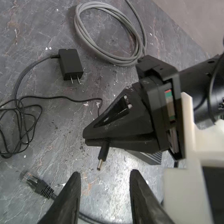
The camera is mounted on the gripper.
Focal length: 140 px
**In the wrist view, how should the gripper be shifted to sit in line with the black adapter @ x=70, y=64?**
6.1 centimeters left, 3.7 centimeters up

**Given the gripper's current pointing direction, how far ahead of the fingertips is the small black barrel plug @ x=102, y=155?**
Approx. 3.3 centimeters

